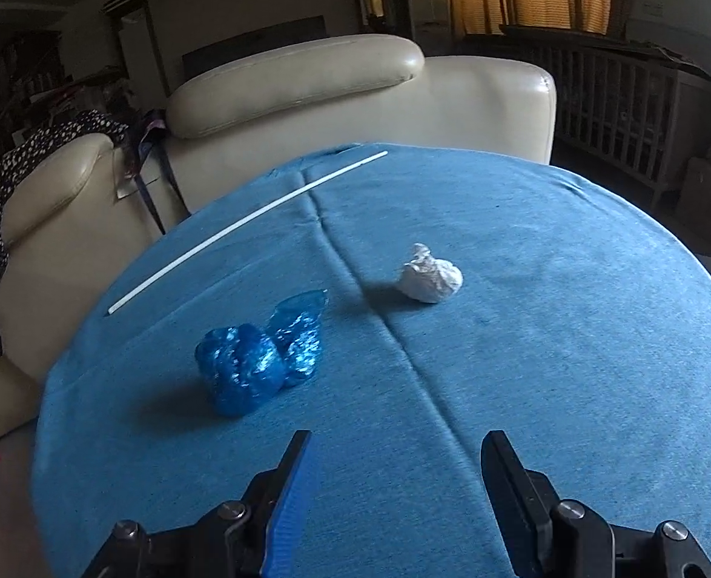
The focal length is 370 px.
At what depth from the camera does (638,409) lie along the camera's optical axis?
213 mm

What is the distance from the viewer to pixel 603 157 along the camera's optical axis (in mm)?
1687

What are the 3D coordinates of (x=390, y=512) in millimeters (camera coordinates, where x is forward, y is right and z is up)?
(202, 19, -139)

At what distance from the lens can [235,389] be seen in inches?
9.82

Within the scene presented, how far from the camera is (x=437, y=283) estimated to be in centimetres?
32.6

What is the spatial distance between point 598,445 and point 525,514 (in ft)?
0.65

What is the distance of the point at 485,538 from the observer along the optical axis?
176mm

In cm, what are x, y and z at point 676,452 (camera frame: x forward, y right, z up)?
(17.6, 23.5, -11.2)

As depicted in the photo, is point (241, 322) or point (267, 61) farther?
point (267, 61)

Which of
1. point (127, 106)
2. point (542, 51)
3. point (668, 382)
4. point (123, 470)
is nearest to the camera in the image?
point (668, 382)

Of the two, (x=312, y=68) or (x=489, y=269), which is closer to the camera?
(x=489, y=269)

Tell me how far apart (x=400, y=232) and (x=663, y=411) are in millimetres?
351

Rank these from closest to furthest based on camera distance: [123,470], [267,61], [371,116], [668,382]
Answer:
[668,382] → [123,470] → [267,61] → [371,116]

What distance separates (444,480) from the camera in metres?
0.21

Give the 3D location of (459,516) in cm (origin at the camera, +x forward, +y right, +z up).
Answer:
(19.1, 6.2, -13.9)

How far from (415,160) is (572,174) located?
0.935 ft

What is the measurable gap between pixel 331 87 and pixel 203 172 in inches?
11.98

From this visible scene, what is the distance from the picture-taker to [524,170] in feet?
1.89

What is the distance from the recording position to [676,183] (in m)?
1.34

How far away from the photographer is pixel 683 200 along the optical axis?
135.5 centimetres

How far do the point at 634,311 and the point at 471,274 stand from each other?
176mm

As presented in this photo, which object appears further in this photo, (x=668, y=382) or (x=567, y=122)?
(x=567, y=122)

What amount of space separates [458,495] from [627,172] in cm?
207.2
